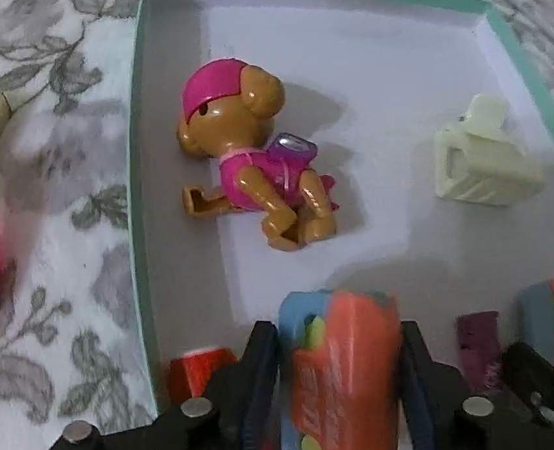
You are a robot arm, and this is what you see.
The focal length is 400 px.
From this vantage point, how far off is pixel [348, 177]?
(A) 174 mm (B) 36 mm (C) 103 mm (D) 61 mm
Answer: A
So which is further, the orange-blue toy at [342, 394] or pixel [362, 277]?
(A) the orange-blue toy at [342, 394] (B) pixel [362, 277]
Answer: B
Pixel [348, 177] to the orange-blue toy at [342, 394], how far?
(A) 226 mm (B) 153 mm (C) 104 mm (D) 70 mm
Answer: C
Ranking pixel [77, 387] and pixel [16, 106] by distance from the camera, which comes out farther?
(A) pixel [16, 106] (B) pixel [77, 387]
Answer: A
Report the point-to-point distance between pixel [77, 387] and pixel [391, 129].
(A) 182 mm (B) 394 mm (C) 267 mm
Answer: A
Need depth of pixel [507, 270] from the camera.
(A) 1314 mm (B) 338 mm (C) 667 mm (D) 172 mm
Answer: D
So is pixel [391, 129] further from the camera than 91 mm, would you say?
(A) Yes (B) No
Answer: A
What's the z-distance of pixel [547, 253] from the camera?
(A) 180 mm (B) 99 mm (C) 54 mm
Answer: A
